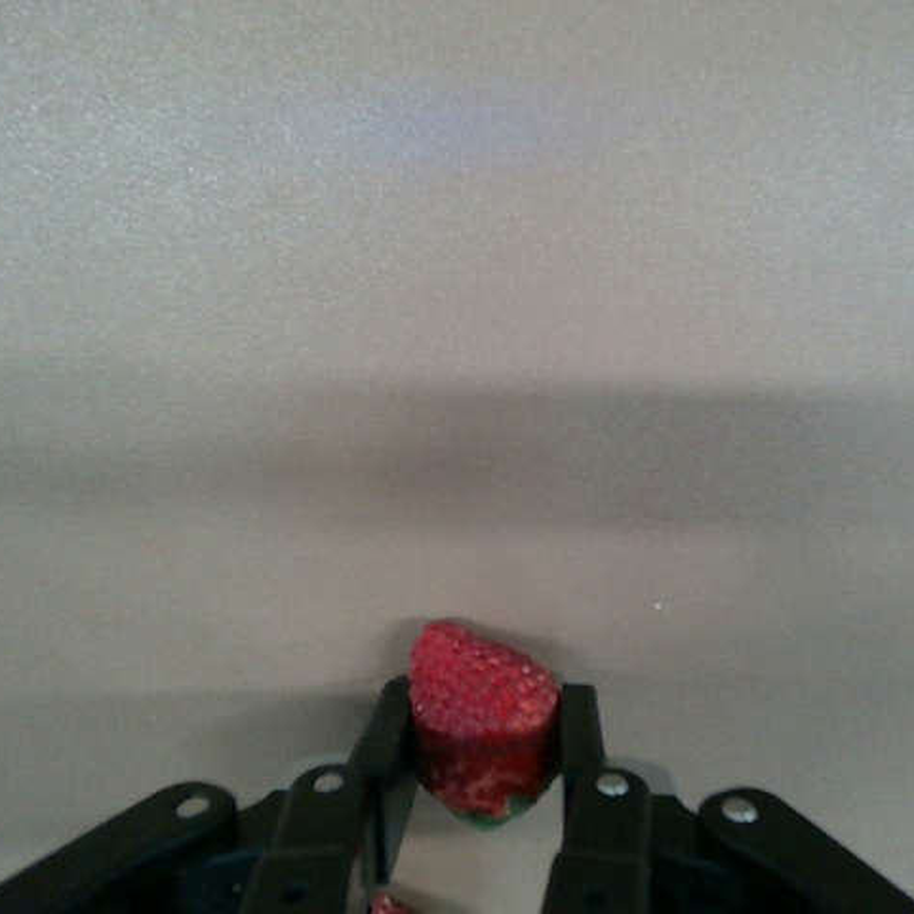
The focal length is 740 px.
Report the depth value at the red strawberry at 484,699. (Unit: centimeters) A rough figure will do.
14 cm

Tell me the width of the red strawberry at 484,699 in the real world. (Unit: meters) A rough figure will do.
0.03 m

